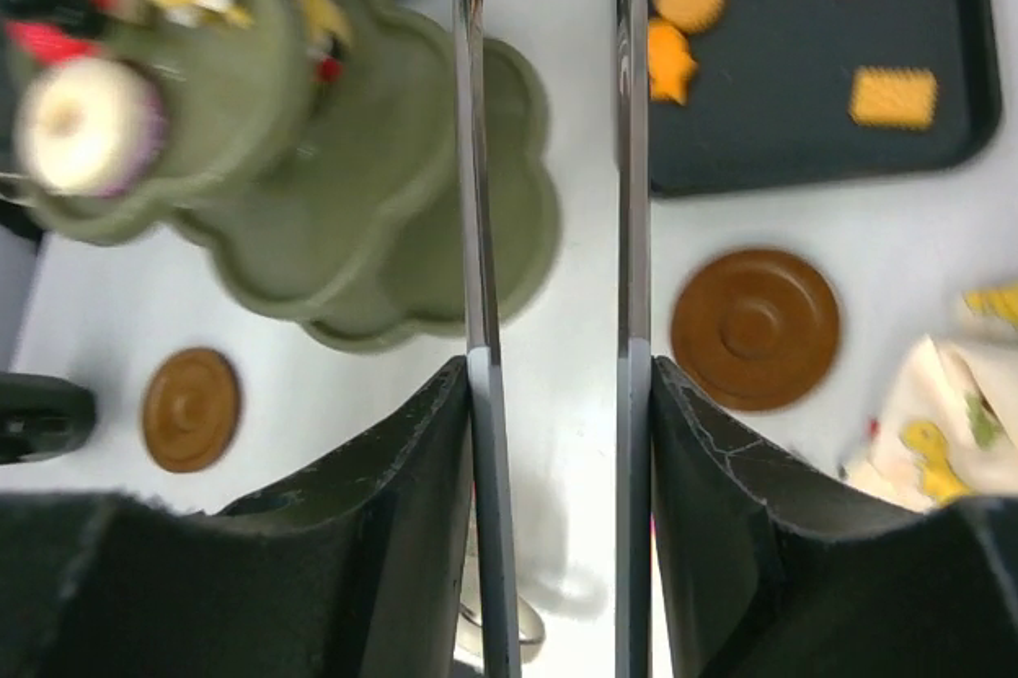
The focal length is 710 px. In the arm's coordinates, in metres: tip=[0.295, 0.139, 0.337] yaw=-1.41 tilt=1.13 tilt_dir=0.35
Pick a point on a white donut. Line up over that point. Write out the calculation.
White donut: at (88, 127)
Where the gripper would land: (755, 416)
Gap right in the picture ≈ -0.263 m
Gap up in the picture ≈ 0.127 m
Picture right, in the arm's axes = (cos(yaw), sin(yaw)) = (cos(-1.41), sin(-1.41)) = (0.160, -0.987)
Picture up, in the arm's axes = (-sin(yaw), cos(yaw)) = (0.987, 0.160)
Move = gap right * picture right + gap up * picture up = -0.263 * (0.160, -0.987) + 0.127 * (0.987, 0.160) = (0.083, 0.280) m
Goal = tip + move = (0.295, 0.139) + (0.083, 0.280) = (0.378, 0.419) m
Length of the move = sqrt(0.083^2 + 0.280^2) = 0.292 m
Lined up to begin with (within 0.02 m)? 0.292 >= 0.02, so no
